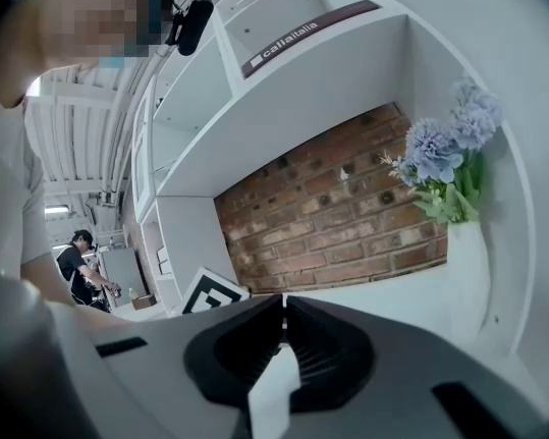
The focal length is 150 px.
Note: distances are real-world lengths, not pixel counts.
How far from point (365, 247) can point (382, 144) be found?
30.2cm

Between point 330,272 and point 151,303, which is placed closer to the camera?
point 330,272

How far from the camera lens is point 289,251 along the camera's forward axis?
21.25 inches

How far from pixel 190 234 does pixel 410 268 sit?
2.270ft

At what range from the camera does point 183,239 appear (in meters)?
0.46

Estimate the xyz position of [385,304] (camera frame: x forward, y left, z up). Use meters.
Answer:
(0.308, -0.282, -0.218)

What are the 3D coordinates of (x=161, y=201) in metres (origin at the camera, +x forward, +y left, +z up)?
(0.435, 0.361, 0.059)

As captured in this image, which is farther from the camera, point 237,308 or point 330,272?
point 330,272

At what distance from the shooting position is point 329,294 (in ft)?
1.30

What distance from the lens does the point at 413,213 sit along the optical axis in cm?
32.5

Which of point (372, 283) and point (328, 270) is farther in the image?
point (328, 270)

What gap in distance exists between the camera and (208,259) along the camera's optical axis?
0.51 m

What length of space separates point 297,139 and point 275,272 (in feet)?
1.55

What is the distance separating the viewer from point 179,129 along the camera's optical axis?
21.69 inches

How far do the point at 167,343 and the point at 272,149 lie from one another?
0.44m

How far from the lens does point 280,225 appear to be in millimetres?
550

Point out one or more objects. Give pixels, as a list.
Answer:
- person (75, 257)

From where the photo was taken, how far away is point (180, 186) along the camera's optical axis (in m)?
0.44
